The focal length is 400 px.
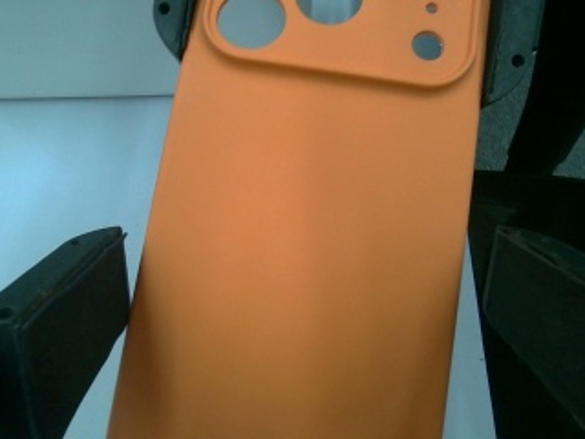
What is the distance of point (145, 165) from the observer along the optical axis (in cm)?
26.2

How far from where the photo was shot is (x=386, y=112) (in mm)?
92

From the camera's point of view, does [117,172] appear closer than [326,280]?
No

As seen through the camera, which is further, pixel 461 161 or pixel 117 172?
pixel 117 172

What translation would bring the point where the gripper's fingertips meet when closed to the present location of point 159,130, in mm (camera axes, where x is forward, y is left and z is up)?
(162, 96, 70)

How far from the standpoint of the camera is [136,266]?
22.8 cm

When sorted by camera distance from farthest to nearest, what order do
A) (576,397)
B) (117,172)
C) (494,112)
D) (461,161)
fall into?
(494,112), (117,172), (461,161), (576,397)

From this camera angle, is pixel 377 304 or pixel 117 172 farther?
pixel 117 172

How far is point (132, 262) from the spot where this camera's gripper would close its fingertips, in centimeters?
15.3

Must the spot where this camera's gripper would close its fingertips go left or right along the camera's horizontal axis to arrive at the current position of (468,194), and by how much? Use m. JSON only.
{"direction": "right", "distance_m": 0.038}

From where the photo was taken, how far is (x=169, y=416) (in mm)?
80

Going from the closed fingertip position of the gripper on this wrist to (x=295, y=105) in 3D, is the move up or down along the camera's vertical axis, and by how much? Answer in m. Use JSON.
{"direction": "up", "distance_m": 0.033}

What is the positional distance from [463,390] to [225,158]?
0.170 m

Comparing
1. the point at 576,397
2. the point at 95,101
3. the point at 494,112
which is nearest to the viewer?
the point at 576,397

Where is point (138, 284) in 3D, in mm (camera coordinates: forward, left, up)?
(89, 35, -15)

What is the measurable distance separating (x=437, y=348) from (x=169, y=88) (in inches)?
10.09

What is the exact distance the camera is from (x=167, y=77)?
0.268 m

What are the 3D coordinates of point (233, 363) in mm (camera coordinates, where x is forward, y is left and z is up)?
(82, 12, -30)

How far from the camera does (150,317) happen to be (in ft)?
0.272

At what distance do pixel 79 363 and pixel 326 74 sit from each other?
80 millimetres

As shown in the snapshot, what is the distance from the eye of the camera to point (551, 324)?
0.248 feet

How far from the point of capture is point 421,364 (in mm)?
85

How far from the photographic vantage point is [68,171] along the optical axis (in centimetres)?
26.3

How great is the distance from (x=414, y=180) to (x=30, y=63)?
0.283 metres

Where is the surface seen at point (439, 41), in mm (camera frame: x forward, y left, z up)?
(96, -35, 42)

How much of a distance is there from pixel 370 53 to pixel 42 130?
0.277m

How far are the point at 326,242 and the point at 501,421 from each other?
231 millimetres
